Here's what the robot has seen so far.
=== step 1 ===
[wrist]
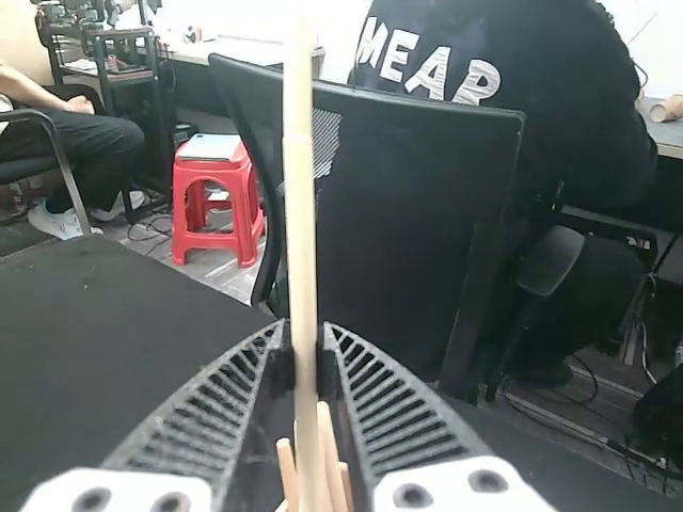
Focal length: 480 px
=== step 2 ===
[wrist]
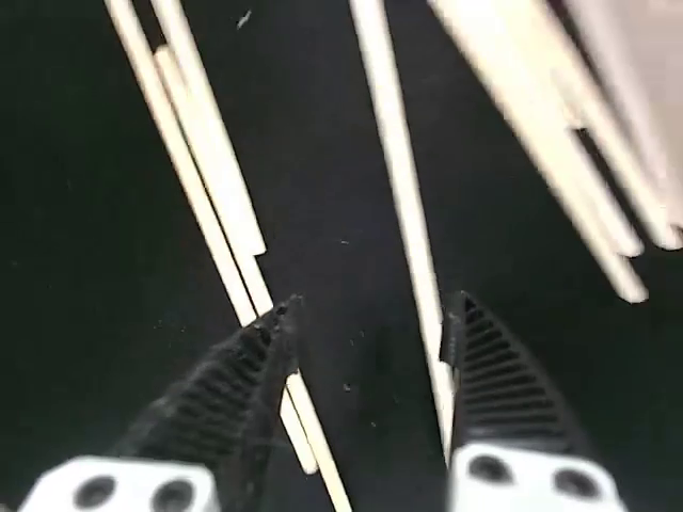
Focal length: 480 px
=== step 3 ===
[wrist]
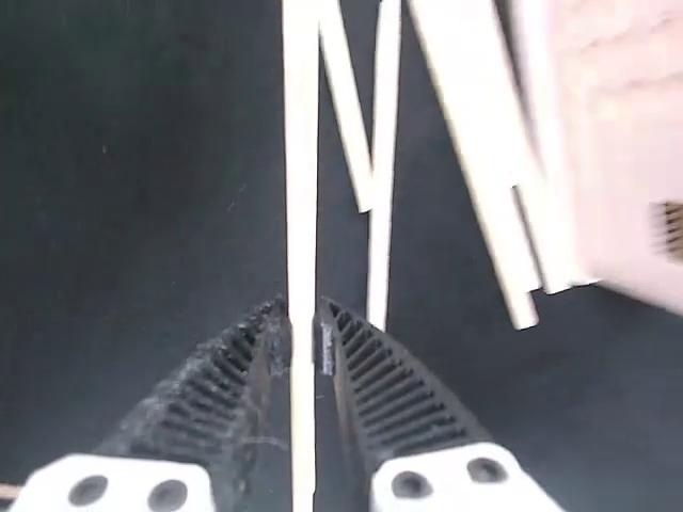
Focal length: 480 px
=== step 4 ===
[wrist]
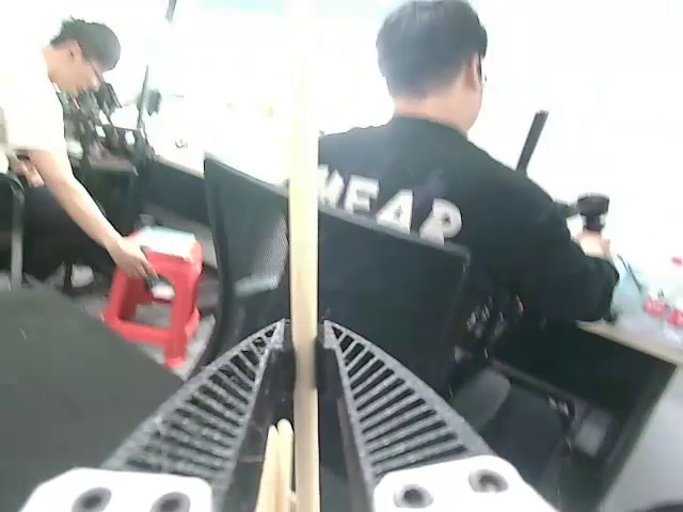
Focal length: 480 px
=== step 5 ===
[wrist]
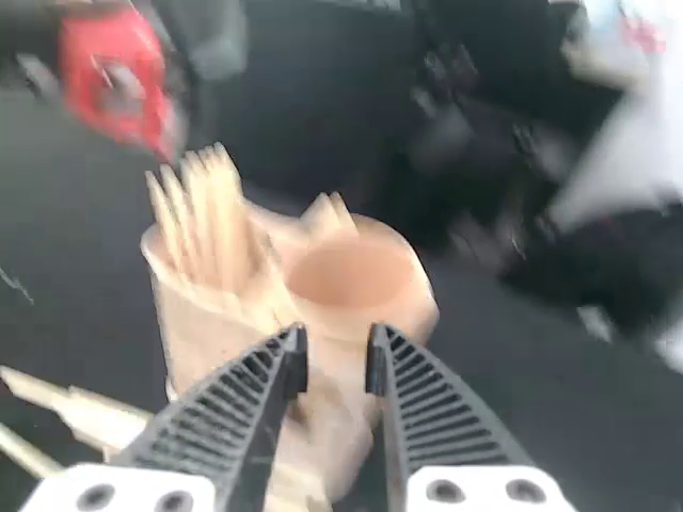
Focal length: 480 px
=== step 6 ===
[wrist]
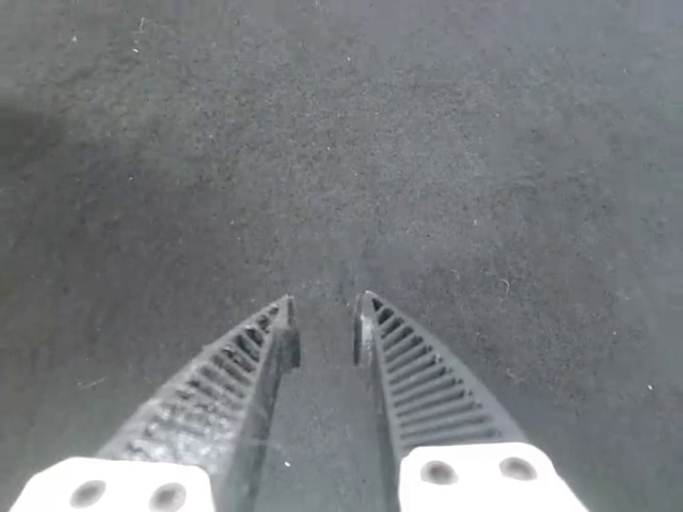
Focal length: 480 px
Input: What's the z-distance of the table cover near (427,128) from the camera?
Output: 196 millimetres
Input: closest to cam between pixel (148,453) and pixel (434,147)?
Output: Pixel (148,453)
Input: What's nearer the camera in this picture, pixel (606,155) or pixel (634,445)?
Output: Pixel (634,445)
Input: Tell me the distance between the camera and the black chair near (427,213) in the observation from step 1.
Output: 625 millimetres
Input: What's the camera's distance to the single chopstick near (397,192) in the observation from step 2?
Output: 171 millimetres
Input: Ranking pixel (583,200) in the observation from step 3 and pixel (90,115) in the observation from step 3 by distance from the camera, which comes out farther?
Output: Pixel (583,200) in the observation from step 3
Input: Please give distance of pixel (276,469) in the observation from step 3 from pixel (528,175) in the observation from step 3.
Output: 171 millimetres
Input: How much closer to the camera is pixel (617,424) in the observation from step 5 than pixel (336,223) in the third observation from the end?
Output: 226 millimetres
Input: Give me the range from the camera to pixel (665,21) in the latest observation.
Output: 212 millimetres
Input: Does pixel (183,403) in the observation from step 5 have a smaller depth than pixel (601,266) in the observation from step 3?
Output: Yes
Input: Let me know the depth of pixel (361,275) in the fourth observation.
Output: 632 millimetres
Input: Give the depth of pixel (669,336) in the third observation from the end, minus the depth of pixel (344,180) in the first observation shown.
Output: 430 millimetres
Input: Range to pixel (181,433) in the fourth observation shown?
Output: 87 millimetres
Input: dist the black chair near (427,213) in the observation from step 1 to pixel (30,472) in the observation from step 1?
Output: 483 millimetres
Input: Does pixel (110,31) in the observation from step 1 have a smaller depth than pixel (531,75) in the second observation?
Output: No
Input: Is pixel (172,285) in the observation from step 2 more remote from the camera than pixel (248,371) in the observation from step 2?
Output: Yes
